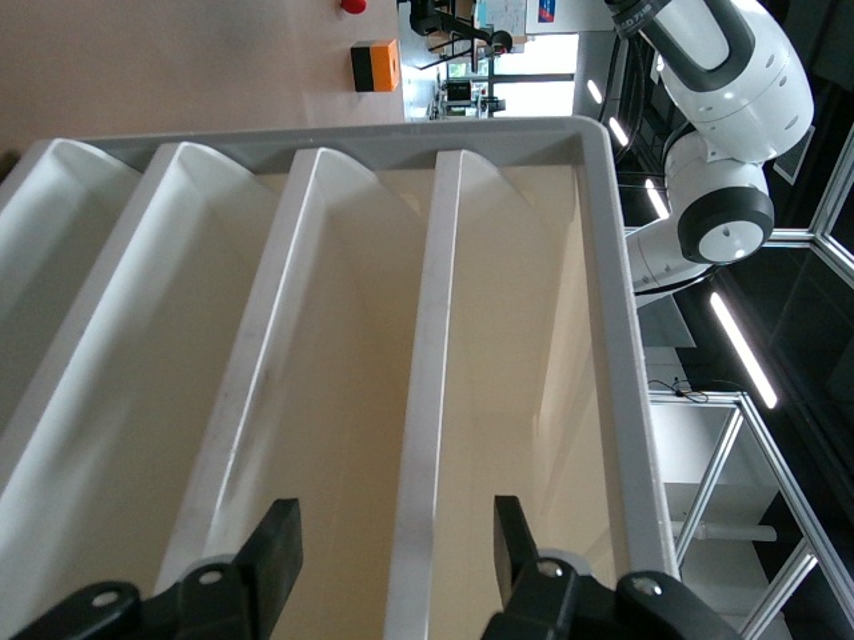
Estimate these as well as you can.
- how much the gripper must go left-right, up-down and front-back for touching the drawer @ (427, 400)? [mm]
- Right by 9 mm, then up by 36 mm, then forward by 12 mm.
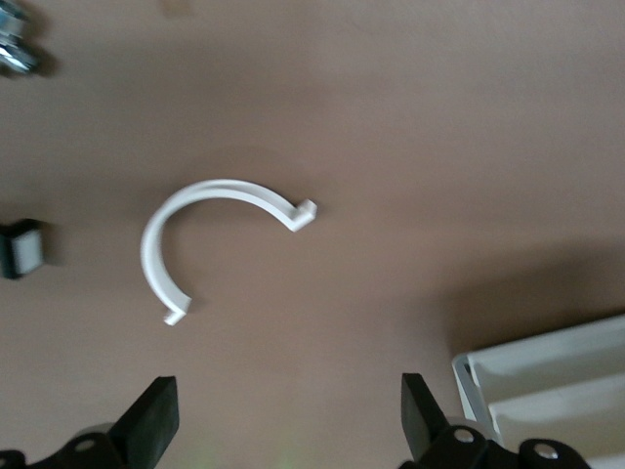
- how much the gripper must go left-right, up-down and front-back for touching the white C-shaped clip @ (200, 193)? [mm]
- Left by 90 mm, then up by 87 mm, then forward by 172 mm.
